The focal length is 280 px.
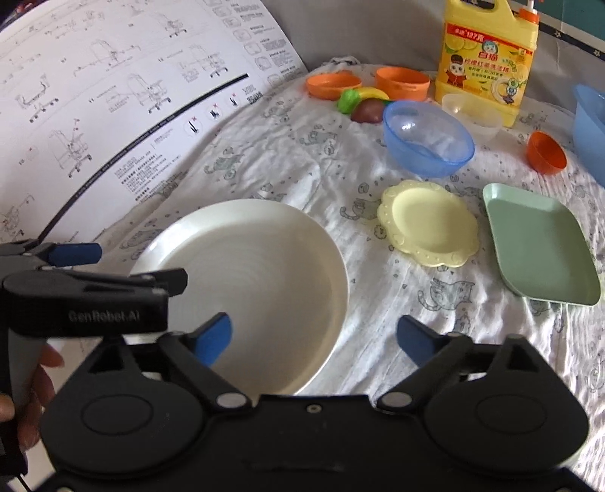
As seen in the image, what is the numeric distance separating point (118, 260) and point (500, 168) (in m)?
0.455

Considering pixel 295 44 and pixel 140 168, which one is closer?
pixel 140 168

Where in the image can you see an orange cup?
(546, 153)

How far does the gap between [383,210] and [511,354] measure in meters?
0.176

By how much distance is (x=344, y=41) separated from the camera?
1.628 ft

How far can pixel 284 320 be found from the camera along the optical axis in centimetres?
18.1

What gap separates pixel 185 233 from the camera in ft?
0.784

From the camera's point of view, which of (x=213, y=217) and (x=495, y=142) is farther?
(x=495, y=142)

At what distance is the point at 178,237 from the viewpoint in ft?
0.776

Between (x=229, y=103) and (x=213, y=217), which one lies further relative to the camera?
(x=229, y=103)

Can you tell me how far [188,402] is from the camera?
51 millimetres

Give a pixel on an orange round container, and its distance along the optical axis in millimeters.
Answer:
(402, 83), 347 millimeters

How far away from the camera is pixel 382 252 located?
0.220 metres

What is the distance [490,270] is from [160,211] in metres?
0.338

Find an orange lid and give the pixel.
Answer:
[332, 85]

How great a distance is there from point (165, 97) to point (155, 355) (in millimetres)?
415

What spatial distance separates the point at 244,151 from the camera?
13.02 inches

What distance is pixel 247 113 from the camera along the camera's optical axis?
15.87 inches

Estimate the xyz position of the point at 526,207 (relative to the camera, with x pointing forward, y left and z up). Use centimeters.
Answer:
(24.1, -23.3, 4.7)

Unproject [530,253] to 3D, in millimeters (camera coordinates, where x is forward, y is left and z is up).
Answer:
(208, -205, -3)
